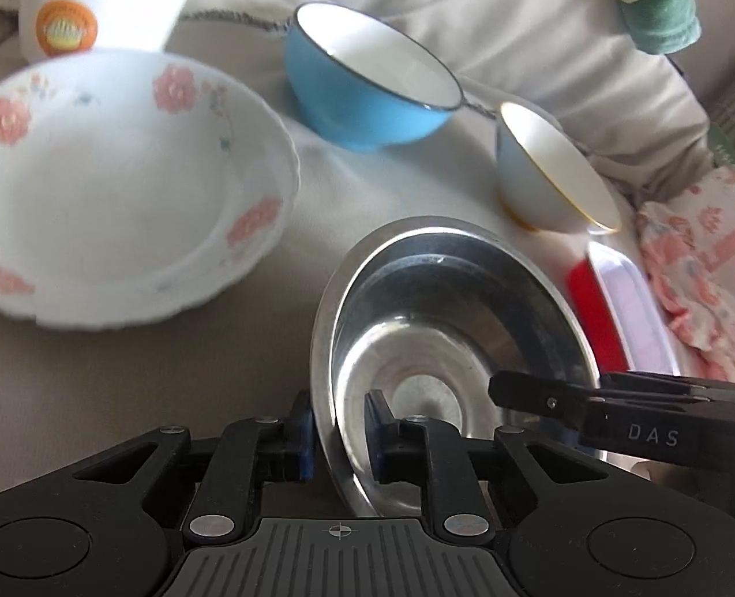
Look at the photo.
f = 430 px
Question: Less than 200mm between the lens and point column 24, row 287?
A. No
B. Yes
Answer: B

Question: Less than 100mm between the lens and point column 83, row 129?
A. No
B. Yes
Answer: A

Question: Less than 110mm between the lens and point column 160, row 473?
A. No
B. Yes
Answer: B

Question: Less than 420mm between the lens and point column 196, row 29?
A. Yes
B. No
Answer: A

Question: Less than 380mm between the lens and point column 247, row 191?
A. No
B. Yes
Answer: B

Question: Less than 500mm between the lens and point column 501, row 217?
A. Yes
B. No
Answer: A

